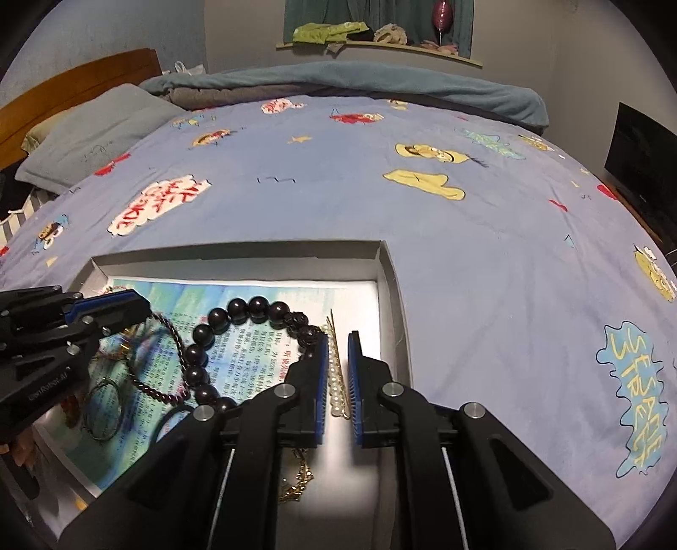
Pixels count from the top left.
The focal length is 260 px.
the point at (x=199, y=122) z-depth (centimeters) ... 62
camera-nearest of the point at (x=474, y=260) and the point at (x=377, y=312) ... point at (x=377, y=312)
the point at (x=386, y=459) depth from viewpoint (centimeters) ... 9
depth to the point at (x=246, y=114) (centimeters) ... 63
